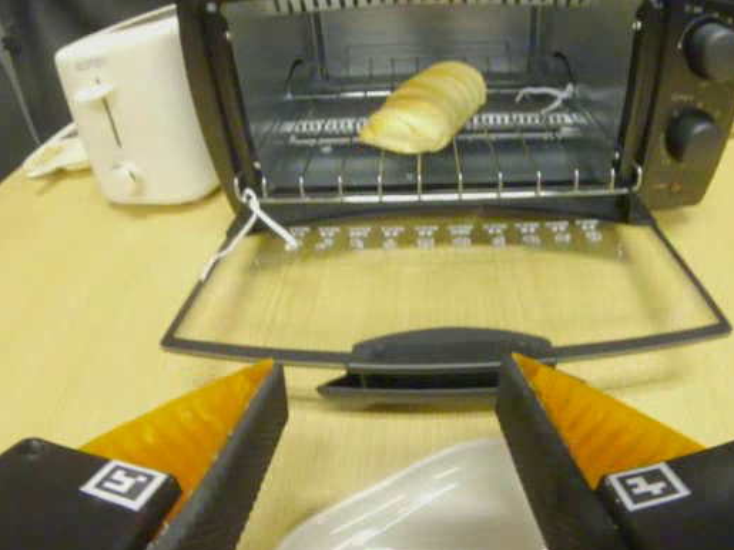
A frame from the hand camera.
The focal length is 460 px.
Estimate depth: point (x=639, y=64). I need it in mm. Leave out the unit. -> 191
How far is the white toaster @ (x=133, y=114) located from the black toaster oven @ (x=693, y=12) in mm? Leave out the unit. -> 364
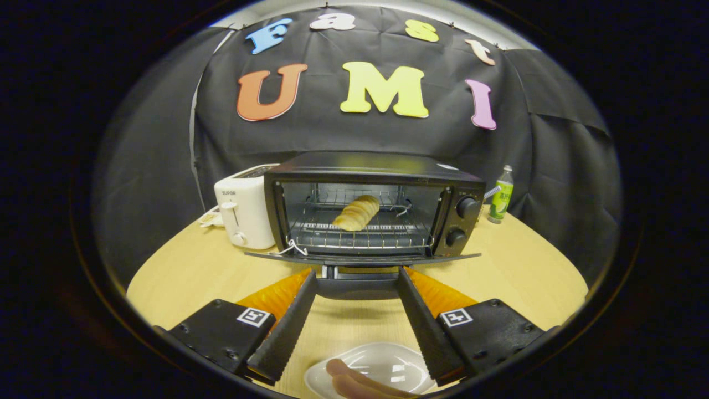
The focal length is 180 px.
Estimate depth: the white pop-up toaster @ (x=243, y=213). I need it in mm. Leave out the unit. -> 272
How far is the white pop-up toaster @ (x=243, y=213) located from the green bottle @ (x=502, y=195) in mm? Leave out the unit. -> 654
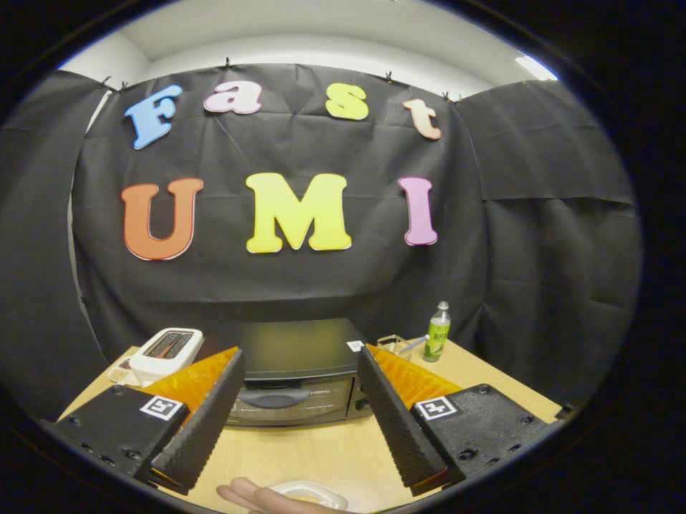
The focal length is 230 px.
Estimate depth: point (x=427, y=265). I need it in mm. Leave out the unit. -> 859
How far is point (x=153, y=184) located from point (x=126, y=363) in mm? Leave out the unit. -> 679
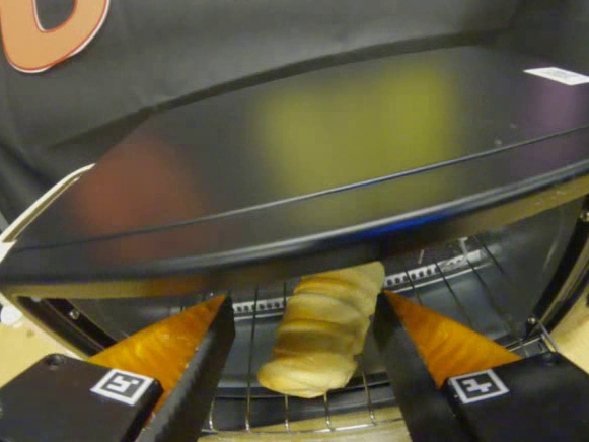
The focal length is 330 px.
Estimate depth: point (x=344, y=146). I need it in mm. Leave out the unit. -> 105
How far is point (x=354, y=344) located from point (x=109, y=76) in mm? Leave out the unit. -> 526
